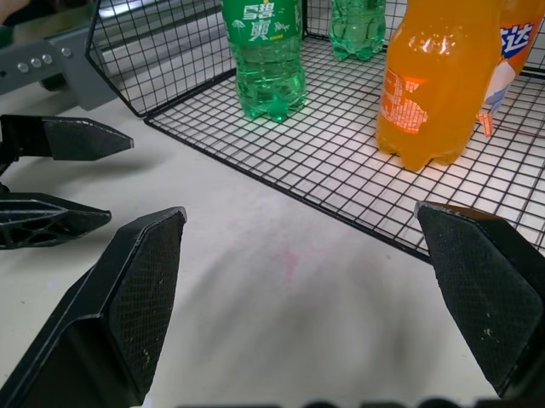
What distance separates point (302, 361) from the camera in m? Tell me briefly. 0.149 metres, roughly.
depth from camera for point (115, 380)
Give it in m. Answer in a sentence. I'd say 0.064 metres.
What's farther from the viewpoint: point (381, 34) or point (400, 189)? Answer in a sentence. Point (381, 34) sits farther back.
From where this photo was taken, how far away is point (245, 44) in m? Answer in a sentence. Point (245, 44) sits about 0.251 metres away.
